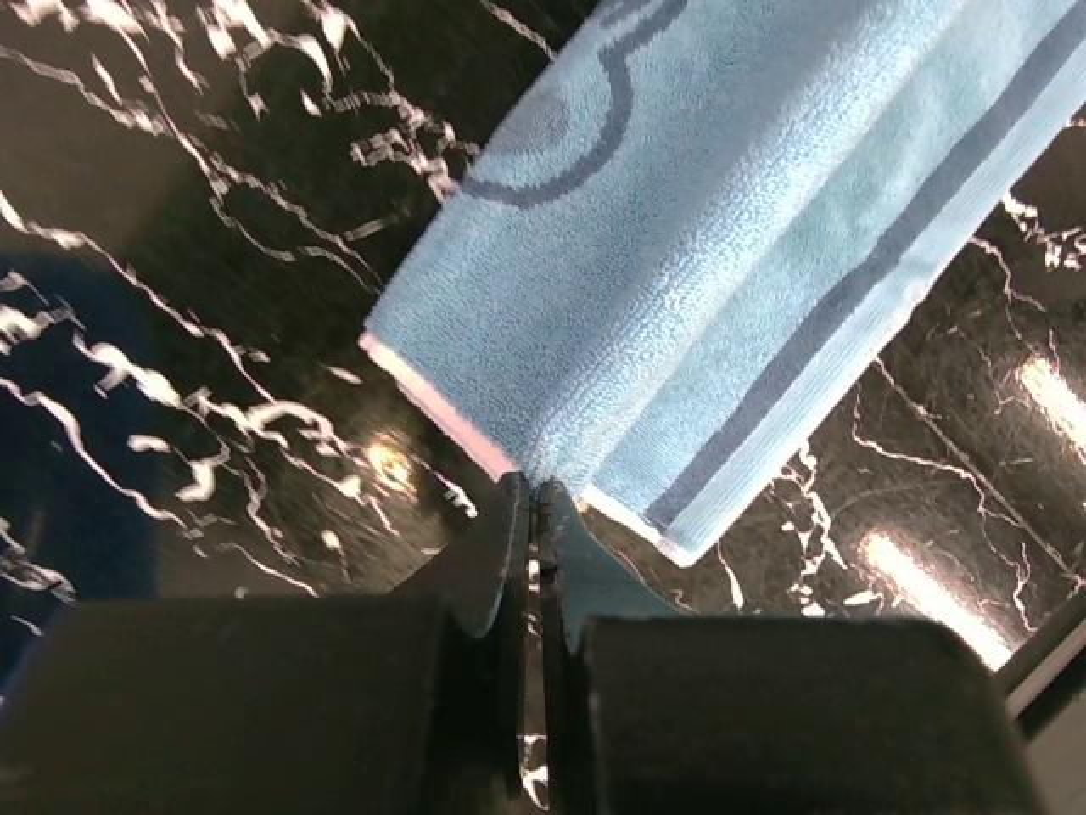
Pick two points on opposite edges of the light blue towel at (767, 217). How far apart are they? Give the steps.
True span ≈ 14.9 cm
Edge pixels: (564, 53), (900, 325)
Apparent span = sqrt((900 - 564)^2 + (325 - 53)^2) = 432 px
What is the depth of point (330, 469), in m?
0.230
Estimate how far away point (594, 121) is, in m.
0.196
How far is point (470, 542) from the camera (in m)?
0.108
